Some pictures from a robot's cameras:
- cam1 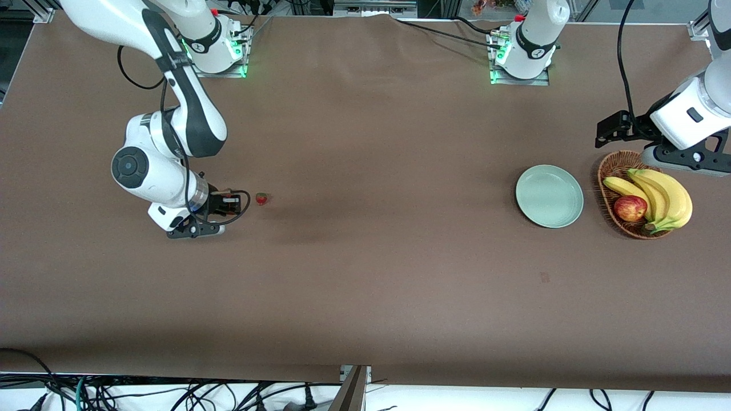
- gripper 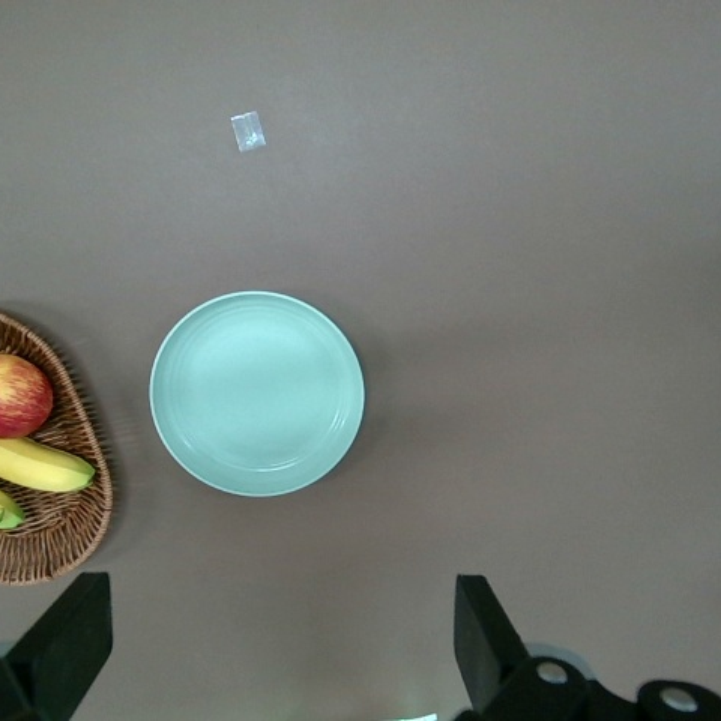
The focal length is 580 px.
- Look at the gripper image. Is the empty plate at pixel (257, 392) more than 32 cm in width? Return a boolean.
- false
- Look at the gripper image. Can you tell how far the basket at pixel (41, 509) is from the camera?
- 57.3 cm
